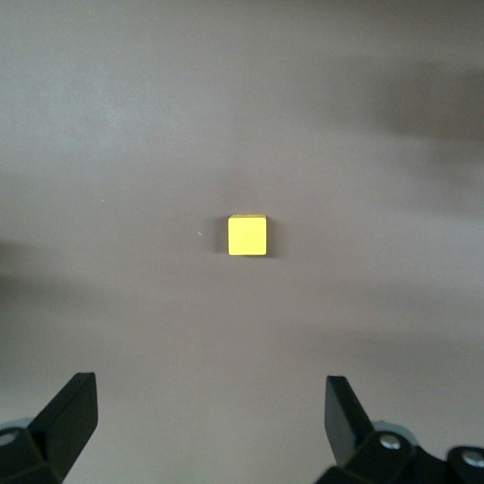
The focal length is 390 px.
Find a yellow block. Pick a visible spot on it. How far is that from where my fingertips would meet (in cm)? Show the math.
Where the fingertips would meet: at (214, 385), depth ≈ 16.4 cm
Yellow block: at (248, 229), depth ≈ 51.2 cm
Ahead = object depth − fingertip depth = 51.2 − 16.4 = 34.8 cm
Right of the fingertips ≈ 2.1 cm
Down from the fingertips ≈ -7.8 cm
Distance = √(ahead² + right² + down²) = √(34.8² + 2.1² + (-7.8)²) = 35.7 cm
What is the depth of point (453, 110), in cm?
52.0
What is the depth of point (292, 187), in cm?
54.8
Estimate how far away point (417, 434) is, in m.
0.59
